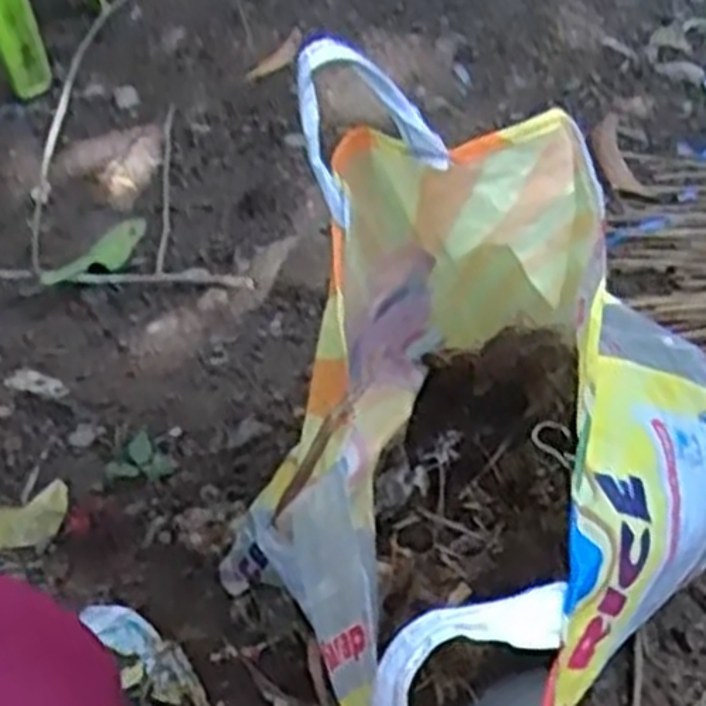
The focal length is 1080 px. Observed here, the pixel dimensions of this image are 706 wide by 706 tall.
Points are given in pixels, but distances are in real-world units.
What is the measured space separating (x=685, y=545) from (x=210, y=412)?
423 mm

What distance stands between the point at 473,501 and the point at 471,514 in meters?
0.03

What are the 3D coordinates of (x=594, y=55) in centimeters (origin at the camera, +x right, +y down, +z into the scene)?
(26.2, -32.1, 116.6)

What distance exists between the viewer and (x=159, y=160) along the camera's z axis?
1.11m

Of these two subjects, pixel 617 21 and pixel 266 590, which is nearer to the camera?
pixel 266 590

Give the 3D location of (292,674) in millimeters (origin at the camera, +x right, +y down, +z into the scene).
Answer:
(-39, 204, 682)

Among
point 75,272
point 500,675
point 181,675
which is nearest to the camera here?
point 500,675

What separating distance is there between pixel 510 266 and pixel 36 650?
0.49m

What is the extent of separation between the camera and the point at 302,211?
1.03m

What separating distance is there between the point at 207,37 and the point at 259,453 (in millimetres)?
619

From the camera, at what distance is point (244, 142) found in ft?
3.68

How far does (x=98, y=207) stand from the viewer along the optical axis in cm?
109.8

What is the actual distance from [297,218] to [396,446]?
361 mm

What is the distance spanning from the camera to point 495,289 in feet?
2.44

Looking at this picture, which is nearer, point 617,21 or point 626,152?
point 626,152

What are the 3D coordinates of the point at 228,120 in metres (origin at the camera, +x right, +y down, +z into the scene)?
(-0.132, -0.246, 1.150)

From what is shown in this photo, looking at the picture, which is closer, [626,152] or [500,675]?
[500,675]

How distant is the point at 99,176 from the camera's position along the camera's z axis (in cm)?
112.8

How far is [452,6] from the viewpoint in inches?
49.89

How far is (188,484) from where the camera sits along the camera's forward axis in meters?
0.82

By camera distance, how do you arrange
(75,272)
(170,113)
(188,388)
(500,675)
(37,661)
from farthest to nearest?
(170,113) → (75,272) → (188,388) → (500,675) → (37,661)

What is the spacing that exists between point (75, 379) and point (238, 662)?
335mm

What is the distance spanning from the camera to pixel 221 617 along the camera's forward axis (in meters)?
0.72
